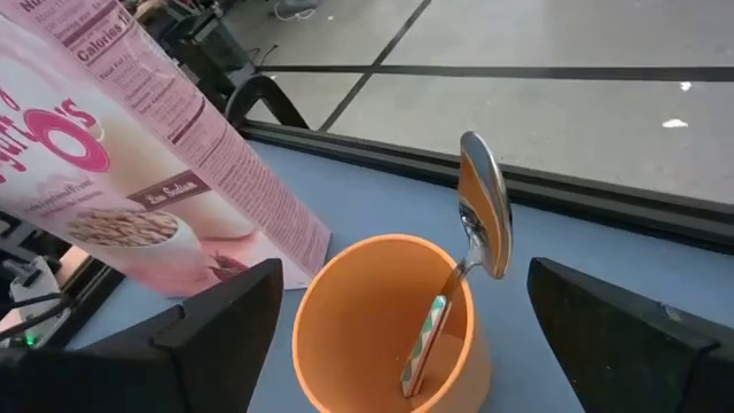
In the tool frame, the metal spoon at (x=482, y=207) is offset from the fingertips by two centimetres to the right, two centimetres up and one centimetre forward.
Judging by the wrist camera, the tool tip reaches alignment with the orange cup at (x=384, y=327) by moving down.
